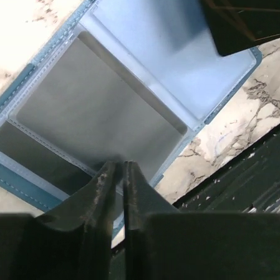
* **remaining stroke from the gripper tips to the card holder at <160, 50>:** 5.6 centimetres
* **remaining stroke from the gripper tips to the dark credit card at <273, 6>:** 2.9 centimetres
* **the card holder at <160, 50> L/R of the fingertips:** right
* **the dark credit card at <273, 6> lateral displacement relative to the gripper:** 6.5 centimetres to the right
